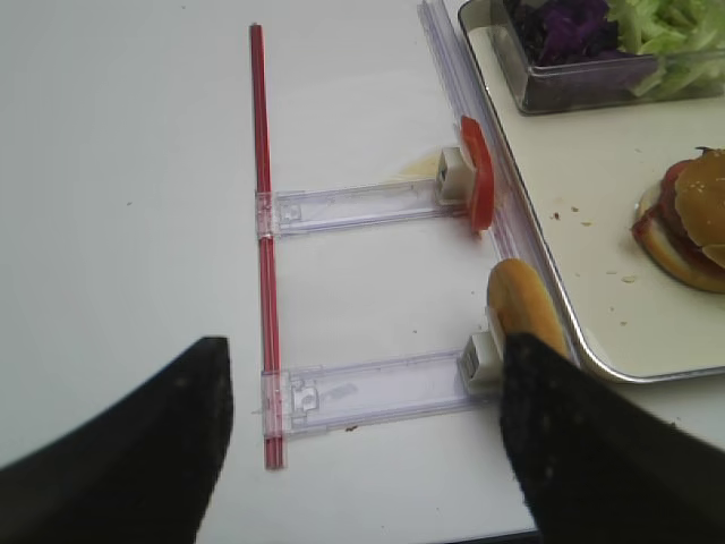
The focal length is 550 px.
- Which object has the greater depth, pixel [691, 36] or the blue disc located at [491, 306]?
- No blue disc in this image
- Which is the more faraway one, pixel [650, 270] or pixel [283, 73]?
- Pixel [283, 73]
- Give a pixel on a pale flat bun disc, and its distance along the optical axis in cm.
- [523, 299], 25.4 centimetres
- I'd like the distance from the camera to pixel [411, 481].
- 29.2 centimetres
